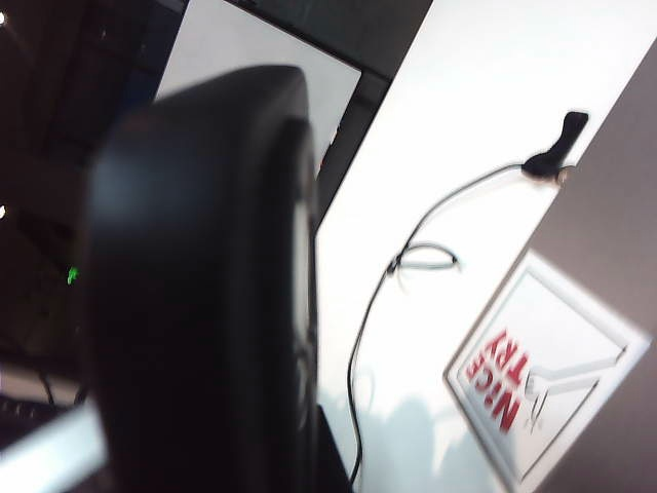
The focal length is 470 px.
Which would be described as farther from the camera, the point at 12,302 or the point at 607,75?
the point at 12,302

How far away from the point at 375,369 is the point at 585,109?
0.27 m

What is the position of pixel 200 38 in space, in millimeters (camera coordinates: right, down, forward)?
(-620, -957, 2176)

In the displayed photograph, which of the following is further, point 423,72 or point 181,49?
point 181,49

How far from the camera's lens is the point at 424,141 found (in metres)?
0.53

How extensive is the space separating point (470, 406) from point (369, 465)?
5.97 inches

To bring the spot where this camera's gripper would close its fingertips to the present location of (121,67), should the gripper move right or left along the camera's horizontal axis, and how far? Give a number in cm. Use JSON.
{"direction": "left", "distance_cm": 168.2}

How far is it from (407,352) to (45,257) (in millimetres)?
4659

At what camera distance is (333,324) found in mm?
574

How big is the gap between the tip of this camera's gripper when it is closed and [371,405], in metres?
0.33

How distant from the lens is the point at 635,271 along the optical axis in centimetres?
19.4

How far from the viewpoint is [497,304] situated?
0.27 metres

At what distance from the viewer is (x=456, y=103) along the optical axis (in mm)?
482

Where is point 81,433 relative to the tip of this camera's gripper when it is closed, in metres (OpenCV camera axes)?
(-0.072, 0.024, 0.055)

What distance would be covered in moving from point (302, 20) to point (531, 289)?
3437 mm

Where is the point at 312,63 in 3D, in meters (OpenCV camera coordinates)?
(-0.104, -0.868, 2.237)

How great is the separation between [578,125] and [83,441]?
30.1cm

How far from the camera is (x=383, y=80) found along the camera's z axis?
300.1cm

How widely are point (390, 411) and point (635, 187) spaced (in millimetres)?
243

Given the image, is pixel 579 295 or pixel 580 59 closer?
pixel 579 295

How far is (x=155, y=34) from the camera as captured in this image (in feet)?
12.03

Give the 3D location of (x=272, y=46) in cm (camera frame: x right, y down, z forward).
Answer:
(-29.1, -93.0, 219.9)

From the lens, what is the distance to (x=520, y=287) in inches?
10.04

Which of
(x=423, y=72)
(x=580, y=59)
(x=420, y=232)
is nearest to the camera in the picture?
(x=580, y=59)

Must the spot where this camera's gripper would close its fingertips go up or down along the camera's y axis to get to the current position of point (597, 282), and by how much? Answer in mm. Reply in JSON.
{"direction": "up", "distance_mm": 20}

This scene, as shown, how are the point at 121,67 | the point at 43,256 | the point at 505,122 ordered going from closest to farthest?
the point at 505,122, the point at 121,67, the point at 43,256

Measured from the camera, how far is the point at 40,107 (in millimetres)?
3752
